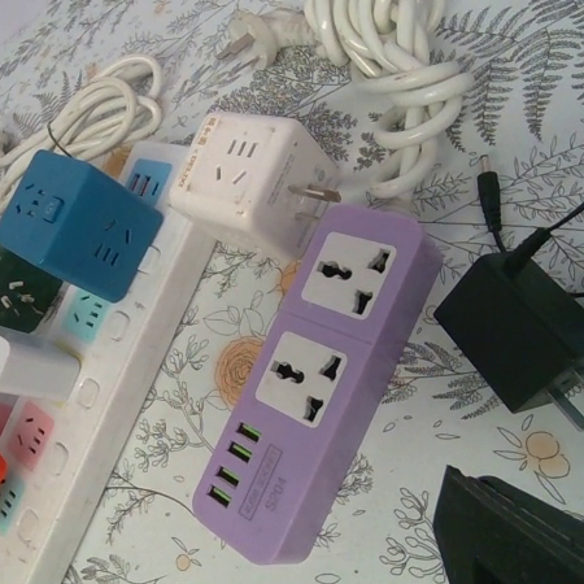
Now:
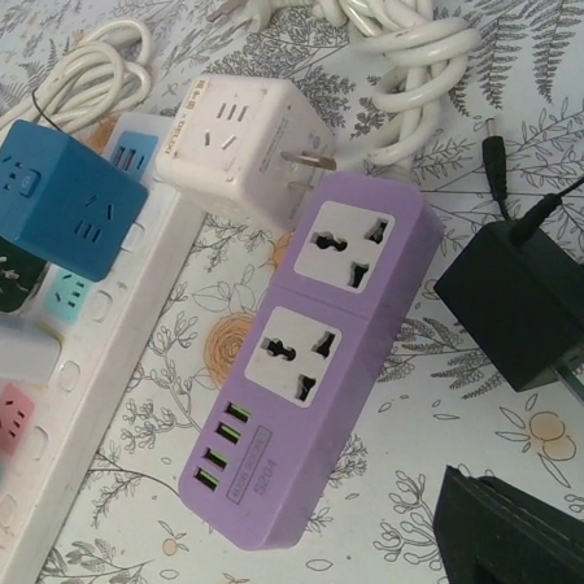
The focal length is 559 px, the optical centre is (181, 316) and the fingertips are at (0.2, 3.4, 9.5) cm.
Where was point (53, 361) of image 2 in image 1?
[73, 379]
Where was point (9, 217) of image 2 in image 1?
[33, 241]
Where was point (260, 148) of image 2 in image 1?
[269, 182]
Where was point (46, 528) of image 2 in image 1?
[66, 542]
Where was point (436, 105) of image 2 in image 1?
[434, 142]
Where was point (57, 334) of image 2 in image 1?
[76, 353]
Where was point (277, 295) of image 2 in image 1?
[285, 320]
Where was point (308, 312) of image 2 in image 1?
[315, 336]
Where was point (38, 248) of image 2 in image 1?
[60, 270]
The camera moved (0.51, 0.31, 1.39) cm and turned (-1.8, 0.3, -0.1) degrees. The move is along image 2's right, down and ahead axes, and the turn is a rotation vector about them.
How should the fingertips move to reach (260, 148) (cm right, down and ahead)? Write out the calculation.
In image 1: (269, 182)
Lens distortion: small
Without the rotation = (269, 182) rotated by (1.8, -0.3, 0.1) degrees = (267, 164)
Parallax in y = 164 - 148 = 16 px
Pixels from centre = 164 - 316 = -152 px
Depth = (focal length × move down - pixels from centre × move ahead) / parallax = (559 × 0.31 - (-152) × 1.39) / 16 = (173.29 - (-211.28)) / 16 = 384.57 / 16 = 24.0 cm
Right of the camera = (x - centre x) × depth / focal length = (260 - 181) × 24.0 / 559 = 3.4 cm
Down from the camera = (y - centre y) × depth / focal length = (148 - 316) × 24.0 / 559 = -7.2 cm
From the fingertips = (right, down, depth) - fingertips = (3.4, -7.2, 24.0) - (0.2, 3.4, 9.5) = (3.2, -10.6, 14.5) cm
Would closing now pinch that exact spot? no
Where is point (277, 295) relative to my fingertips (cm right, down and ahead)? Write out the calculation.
In image 1: (285, 320)
Lens distortion: small
Without the rotation = (285, 320) rotated by (1.8, -0.3, 0.1) degrees = (282, 303)
Parallax in y = 303 - 295 = 8 px, too small to triangulate
Estimated depth ≈ 24.1 cm
Right of the camera = (x - centre x) × depth / focal length = (277 - 181) × 24.1 / 559 = 4.1 cm
Down from the camera = (y - centre y) × depth / focal length = (295 - 316) × 24.1 / 559 = -0.9 cm
From the fingertips = (right, down, depth) - fingertips = (4.1, -0.9, 24.1) - (0.2, 3.4, 9.5) = (3.9, -4.3, 14.6) cm
Would closing now pinch that exact spot? no
